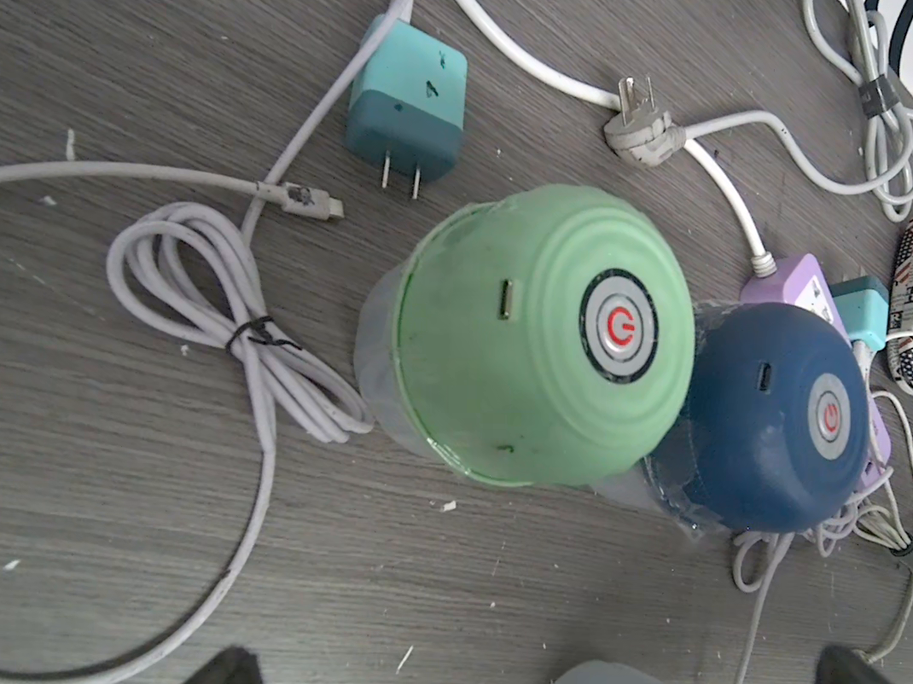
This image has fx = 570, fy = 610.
With equal real widths, which would appear wider in the image: the teal adapter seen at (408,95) or the purple power strip?
=> the teal adapter
If y increases upward from the bottom of the image, is the y of the teal adapter minus the y of the purple power strip positive or negative?
=> positive
If the column index for the purple power strip were accidentally copied from the teal adapter, would it be too small or too large, with columns numbered left to right?
=> too small
Does the teal adapter miss out on being the less distant of it and the purple power strip from the lens?
=> no
A sideways reach starts at the purple power strip and ends at the teal adapter. Which image direction is that, left or right?
=> left
